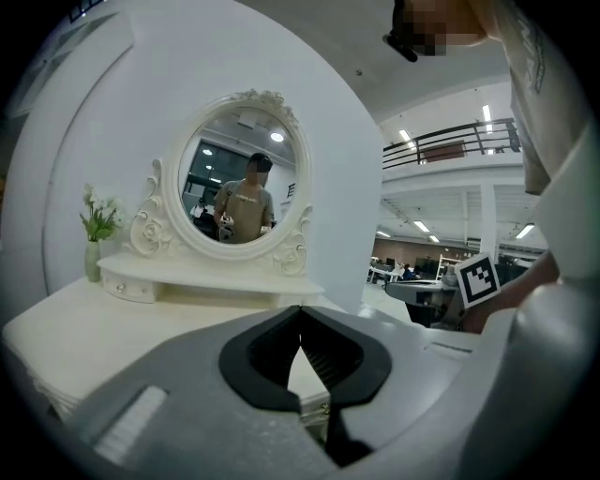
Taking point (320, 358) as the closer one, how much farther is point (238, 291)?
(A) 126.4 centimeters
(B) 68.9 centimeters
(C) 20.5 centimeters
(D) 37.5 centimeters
(D) 37.5 centimeters
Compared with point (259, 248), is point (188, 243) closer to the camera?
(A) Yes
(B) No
(A) Yes
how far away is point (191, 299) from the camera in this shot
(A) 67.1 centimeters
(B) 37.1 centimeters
(B) 37.1 centimeters
